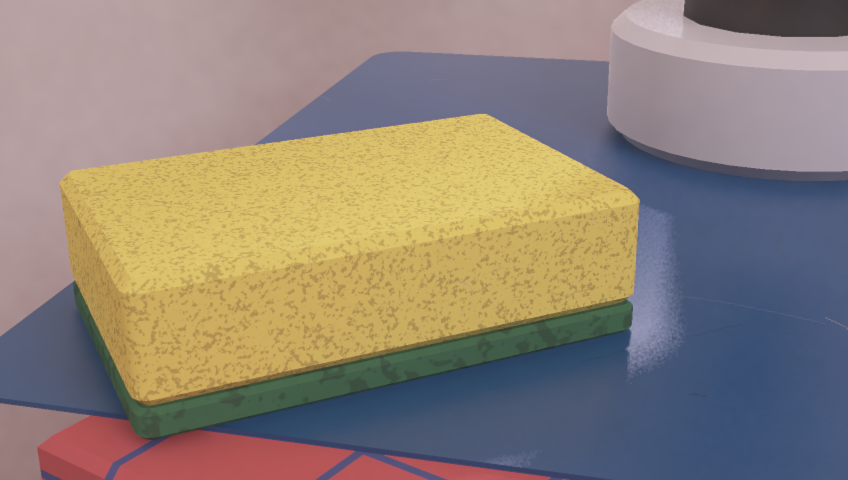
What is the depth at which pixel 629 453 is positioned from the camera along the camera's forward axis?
0.634 ft

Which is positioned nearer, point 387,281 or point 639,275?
point 387,281

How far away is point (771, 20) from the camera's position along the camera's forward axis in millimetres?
321

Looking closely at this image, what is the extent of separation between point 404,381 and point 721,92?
0.142 metres

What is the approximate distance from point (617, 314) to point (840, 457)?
0.053 m

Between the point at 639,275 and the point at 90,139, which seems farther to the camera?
the point at 90,139

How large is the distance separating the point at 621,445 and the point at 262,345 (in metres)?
0.062

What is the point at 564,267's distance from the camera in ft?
0.727

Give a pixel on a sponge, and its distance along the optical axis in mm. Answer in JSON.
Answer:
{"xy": [340, 265], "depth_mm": 201}

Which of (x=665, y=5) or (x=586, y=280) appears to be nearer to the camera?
(x=586, y=280)

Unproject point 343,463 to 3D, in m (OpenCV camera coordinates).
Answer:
(-0.013, 0.036, 0.193)

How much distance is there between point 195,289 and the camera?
0.628ft

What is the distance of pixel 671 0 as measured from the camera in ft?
1.221

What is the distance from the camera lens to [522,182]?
23.0cm

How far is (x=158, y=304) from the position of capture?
190mm

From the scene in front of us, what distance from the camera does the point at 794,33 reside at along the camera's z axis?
1.051 feet

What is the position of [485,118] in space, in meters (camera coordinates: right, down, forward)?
(0.014, -0.028, 0.271)

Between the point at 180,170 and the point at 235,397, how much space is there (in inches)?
2.27
